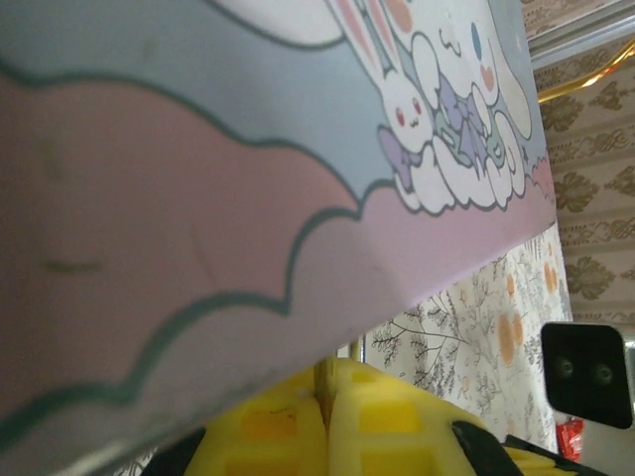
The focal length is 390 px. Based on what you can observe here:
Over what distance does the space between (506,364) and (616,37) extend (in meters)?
0.615

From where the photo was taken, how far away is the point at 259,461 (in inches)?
2.35

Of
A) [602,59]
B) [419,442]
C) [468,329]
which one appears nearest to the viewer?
[419,442]

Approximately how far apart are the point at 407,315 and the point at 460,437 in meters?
0.135

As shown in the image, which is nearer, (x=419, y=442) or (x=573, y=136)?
(x=419, y=442)

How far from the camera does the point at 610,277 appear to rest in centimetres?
59.1

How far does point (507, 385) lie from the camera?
296 millimetres

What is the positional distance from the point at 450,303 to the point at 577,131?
57.6cm

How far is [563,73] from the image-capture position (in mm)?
662

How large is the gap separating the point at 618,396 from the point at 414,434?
0.148m

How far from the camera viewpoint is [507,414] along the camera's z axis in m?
0.286

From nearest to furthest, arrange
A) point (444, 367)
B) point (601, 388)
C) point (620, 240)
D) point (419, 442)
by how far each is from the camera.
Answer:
point (419, 442) → point (601, 388) → point (444, 367) → point (620, 240)

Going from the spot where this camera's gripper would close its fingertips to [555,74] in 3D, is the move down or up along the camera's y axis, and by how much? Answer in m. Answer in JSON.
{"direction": "up", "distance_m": 0.322}

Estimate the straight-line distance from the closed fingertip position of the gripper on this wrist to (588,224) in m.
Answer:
0.679

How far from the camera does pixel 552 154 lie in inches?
25.98

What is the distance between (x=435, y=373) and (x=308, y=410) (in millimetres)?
157

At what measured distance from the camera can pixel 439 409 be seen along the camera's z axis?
6.7cm

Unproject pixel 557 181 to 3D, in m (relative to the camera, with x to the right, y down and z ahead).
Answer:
(0.401, -0.096, 0.651)

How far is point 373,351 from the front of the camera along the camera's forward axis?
0.543 ft

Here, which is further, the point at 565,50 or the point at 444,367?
the point at 565,50

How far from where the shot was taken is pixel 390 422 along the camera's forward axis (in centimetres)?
7.3

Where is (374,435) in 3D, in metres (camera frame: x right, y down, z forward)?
(0.008, 0.031, 0.060)

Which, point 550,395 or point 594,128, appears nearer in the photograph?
point 550,395

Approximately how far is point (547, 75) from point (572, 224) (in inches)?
10.64

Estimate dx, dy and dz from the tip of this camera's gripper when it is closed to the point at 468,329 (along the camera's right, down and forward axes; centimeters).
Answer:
(9.5, 2.5, 15.8)

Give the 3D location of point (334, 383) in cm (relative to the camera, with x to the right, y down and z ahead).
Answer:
(0.3, 2.9, 7.6)

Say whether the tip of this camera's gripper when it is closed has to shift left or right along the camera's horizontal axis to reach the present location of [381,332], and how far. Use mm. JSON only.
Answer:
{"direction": "right", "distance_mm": 25}
